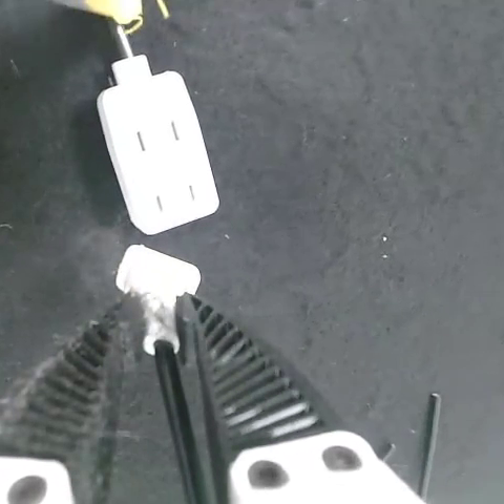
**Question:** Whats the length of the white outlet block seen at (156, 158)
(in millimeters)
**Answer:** 56 mm

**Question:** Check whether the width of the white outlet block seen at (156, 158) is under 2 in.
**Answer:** yes

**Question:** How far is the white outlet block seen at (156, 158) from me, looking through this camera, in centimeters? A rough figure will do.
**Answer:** 15 cm

